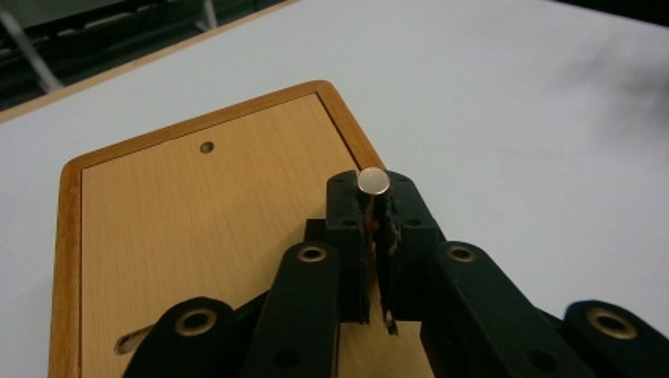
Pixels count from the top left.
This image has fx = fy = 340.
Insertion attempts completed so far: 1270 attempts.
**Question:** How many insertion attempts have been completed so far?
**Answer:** So far, 1270 insertion attempts have been completed.

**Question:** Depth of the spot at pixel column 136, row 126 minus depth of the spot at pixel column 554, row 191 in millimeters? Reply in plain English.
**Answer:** Roughly 40 millimetres.

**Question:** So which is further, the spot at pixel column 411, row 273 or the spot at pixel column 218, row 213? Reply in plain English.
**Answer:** The farther one is the spot at pixel column 218, row 213.

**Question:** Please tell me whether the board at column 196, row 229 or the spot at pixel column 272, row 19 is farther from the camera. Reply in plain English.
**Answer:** The spot at pixel column 272, row 19 is deeper.

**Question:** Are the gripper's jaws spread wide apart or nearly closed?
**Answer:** The gripper's jaws are nearly closed.

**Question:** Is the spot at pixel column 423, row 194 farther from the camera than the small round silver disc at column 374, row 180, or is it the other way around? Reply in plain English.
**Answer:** The spot at pixel column 423, row 194, it's more distant.

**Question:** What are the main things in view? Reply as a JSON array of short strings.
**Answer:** ["black gripper", "small round metal piece", "wooden board with a raised rim", "white tabletop"]

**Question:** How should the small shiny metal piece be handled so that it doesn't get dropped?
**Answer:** Keep a firm, steady grip on it.

